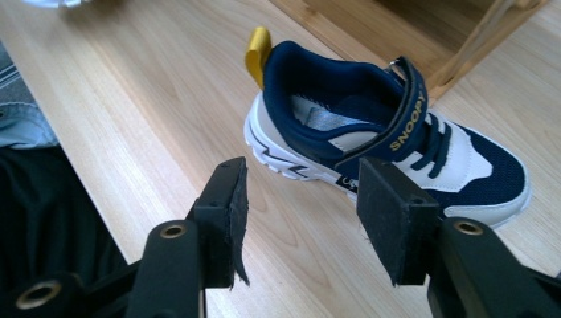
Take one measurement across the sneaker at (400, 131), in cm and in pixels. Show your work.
Real size ≈ 19.2 cm
Edges: (254, 101), (514, 156)
Apparent size = √((514 − 254)² + (156 − 101)²) = 266 px
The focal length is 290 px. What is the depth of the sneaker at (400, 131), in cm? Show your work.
Distance = focal length × real size ÷ apparent size = 290 × 19.2 ÷ 266 = 20.9 cm
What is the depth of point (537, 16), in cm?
29.8
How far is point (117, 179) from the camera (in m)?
0.271
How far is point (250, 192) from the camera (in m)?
0.255
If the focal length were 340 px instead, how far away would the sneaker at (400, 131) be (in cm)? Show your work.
Distance = focal length × real size ÷ apparent size = 340 × 19.2 ÷ 266 = 24.5 cm
